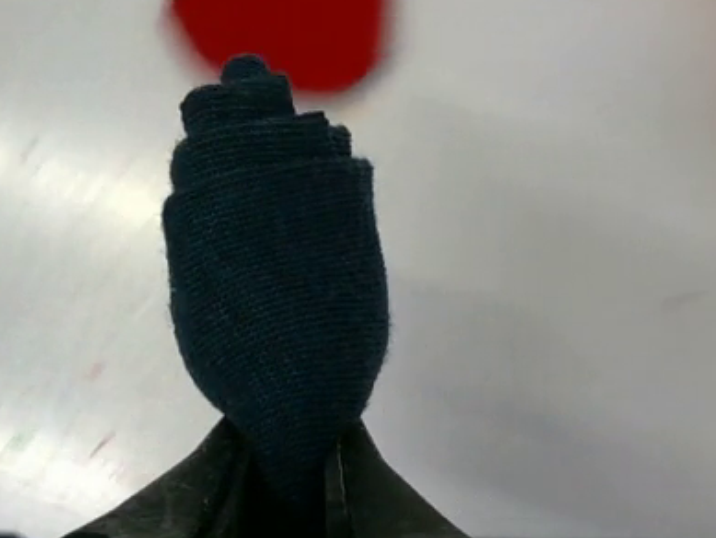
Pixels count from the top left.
How far off is the point at [543, 354] from whoever took this picture?
(A) 0.42 m
(B) 0.26 m
Answer: B
Guess how far the point at [306, 421] is from the lens.
(A) 0.08 m
(B) 0.11 m
Answer: B
Please estimate how far the point at [391, 441] lies from the point at [556, 376].
(A) 0.10 m
(B) 0.06 m
Answer: B
Calculate the distance from the point at [192, 129] to the point at [543, 354].
(A) 0.18 m
(B) 0.04 m
(C) 0.08 m
Answer: A
Guess how far the point at [556, 376] is from the lens.
(A) 0.26 m
(B) 0.18 m
Answer: A
Compute the depth of the point at [192, 129] in camera coordinates.
(A) 0.18 m
(B) 0.12 m
Answer: B
